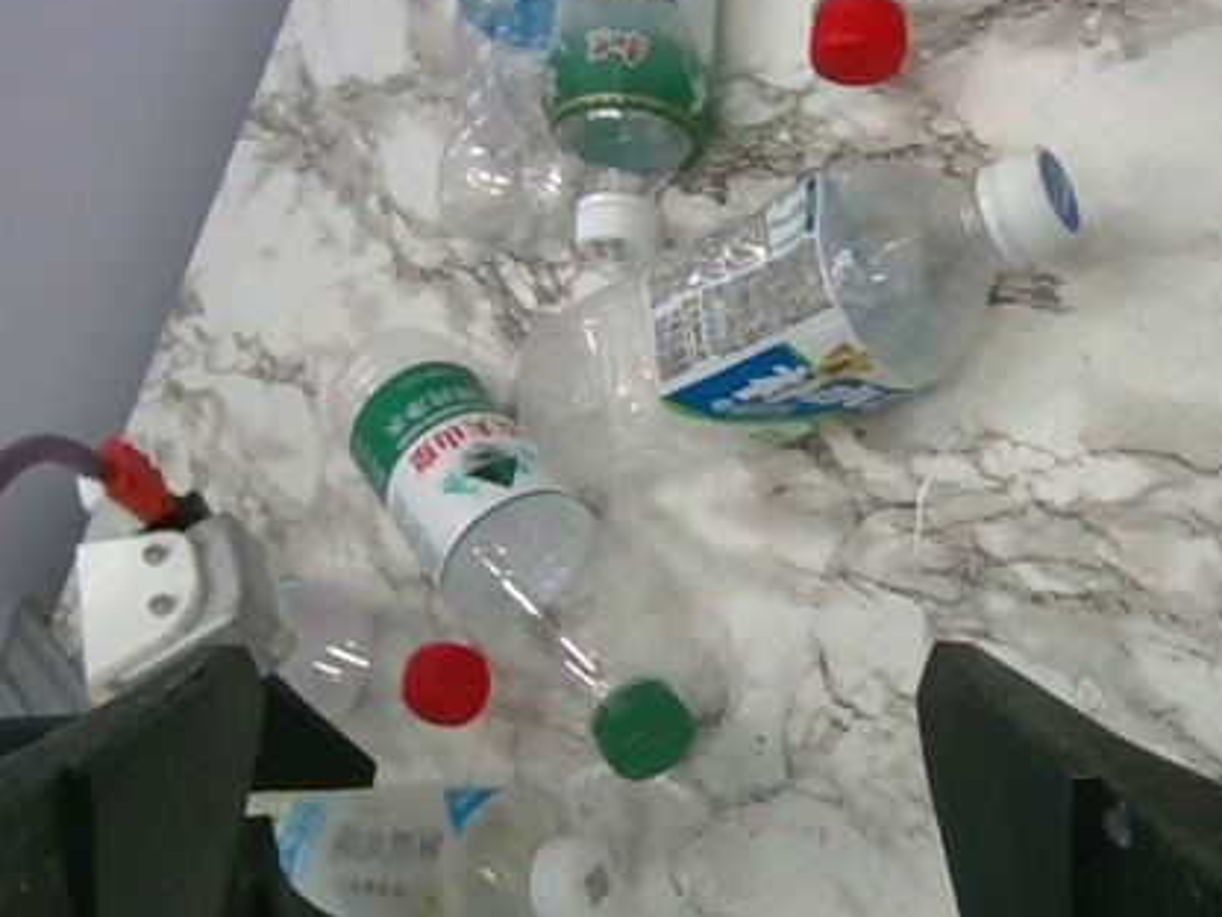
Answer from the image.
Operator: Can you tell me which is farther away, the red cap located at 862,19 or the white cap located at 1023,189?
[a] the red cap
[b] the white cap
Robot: [a] the red cap
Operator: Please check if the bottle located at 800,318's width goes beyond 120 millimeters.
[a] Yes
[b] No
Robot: [b] No
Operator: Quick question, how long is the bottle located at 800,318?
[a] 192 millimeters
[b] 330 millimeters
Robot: [a] 192 millimeters
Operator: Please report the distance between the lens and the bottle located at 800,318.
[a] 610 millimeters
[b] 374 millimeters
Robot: [b] 374 millimeters
